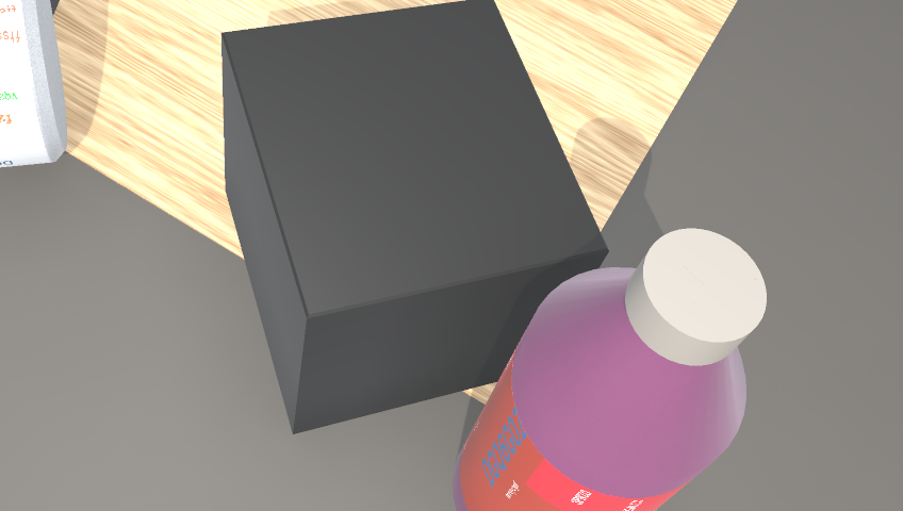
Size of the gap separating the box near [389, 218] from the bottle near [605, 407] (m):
0.012
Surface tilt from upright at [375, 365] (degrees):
0
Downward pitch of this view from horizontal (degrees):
58
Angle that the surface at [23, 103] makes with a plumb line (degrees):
21
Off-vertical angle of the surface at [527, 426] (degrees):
0
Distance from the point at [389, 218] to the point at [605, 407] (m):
0.091
